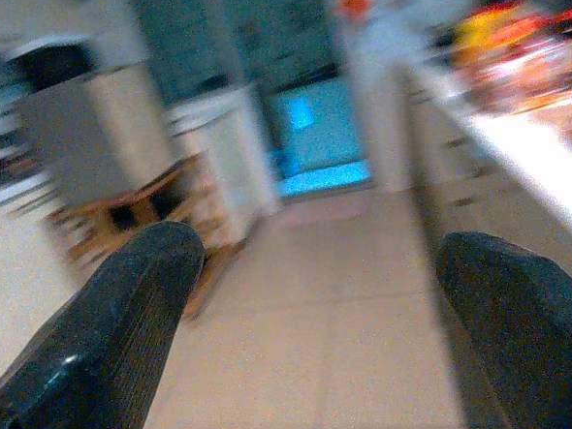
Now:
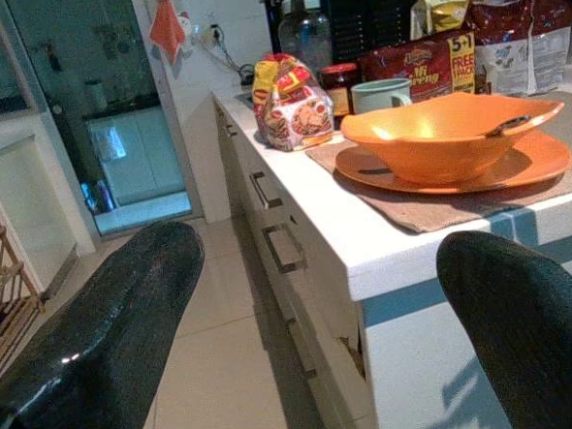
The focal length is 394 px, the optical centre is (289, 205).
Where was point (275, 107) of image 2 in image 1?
[489, 66]
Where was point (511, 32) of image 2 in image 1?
out of view
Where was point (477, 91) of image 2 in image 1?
out of view
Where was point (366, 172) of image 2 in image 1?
out of view
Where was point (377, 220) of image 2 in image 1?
out of view
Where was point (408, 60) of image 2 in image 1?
out of view
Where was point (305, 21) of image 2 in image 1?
out of view
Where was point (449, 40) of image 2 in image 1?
out of view
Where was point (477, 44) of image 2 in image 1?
out of view
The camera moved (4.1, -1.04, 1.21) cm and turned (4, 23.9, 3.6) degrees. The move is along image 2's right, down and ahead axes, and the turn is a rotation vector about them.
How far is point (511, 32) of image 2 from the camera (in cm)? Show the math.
In image 1: out of view, so can't triangulate
Depth by eye ≈ 62.5 cm
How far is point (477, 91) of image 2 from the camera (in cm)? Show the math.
In image 1: out of view, so can't triangulate
Depth by eye ≈ 67.3 cm
